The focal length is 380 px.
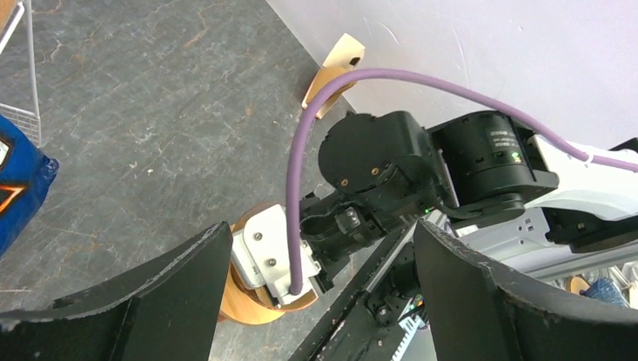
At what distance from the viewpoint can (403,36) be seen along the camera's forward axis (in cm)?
82.0

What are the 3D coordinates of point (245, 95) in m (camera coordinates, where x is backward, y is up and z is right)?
(-0.740, 0.167, -0.145)

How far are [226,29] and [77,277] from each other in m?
0.558

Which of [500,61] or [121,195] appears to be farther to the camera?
[500,61]

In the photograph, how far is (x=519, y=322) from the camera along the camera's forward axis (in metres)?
0.068

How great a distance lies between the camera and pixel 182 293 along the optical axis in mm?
96

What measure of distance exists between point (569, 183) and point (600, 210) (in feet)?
0.303

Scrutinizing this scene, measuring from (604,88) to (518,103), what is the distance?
14.2cm

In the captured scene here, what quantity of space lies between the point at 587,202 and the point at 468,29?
0.518m

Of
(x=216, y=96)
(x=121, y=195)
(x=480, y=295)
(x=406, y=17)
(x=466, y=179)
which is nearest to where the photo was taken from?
(x=480, y=295)

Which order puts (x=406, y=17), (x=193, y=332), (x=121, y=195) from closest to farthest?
(x=193, y=332), (x=121, y=195), (x=406, y=17)

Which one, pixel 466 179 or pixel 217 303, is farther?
pixel 466 179

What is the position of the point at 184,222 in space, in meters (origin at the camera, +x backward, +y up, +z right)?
(-0.566, -0.063, -0.202)

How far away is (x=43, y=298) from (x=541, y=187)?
526 mm

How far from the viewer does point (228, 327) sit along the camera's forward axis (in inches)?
21.06

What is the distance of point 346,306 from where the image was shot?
26.06 inches

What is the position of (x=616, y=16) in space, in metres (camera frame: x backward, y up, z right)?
(-0.601, 0.269, 0.488)

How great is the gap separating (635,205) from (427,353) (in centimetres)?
47.6

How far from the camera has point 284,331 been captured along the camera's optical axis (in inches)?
22.69

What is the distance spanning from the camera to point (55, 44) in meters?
0.577

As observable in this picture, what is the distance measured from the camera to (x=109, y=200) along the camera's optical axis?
52.2 centimetres

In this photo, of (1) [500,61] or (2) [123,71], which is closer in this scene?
(2) [123,71]

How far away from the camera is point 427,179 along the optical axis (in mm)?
257
